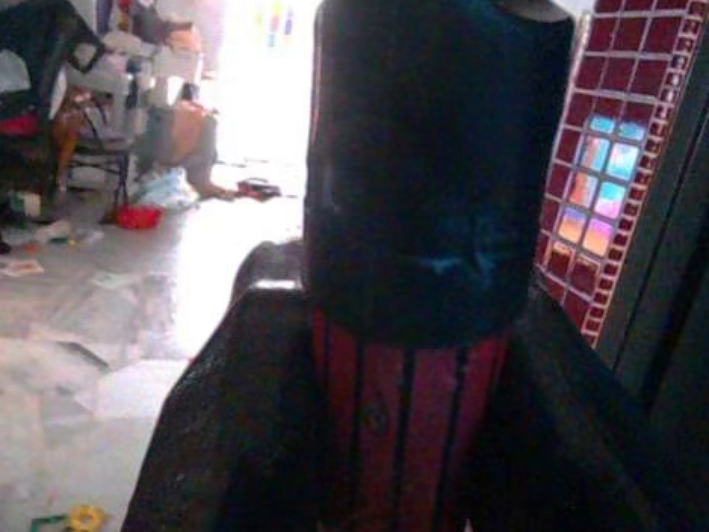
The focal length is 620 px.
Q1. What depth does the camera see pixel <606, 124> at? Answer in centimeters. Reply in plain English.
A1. From the viewpoint of this photo, pixel <606, 124> is 77.7 centimeters away.

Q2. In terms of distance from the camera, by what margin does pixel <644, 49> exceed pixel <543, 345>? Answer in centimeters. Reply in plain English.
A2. Measured from the camera, pixel <644, 49> sits behind pixel <543, 345> by 66.4 centimeters.

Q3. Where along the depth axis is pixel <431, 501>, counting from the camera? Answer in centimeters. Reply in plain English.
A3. The depth of pixel <431, 501> is 7.3 centimeters.

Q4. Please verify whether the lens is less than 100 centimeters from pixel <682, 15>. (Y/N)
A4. Y

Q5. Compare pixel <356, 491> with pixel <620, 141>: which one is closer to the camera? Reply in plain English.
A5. Depth-wise, of pixel <356, 491> and pixel <620, 141>, the nearer is pixel <356, 491>.

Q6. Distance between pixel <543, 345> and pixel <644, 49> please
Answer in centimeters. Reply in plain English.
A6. The distance of pixel <543, 345> from pixel <644, 49> is about 78.7 centimeters.

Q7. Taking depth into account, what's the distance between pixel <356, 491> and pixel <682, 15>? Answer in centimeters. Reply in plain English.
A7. Pixel <682, 15> lies at a distance from pixel <356, 491> of about 77.7 centimeters.

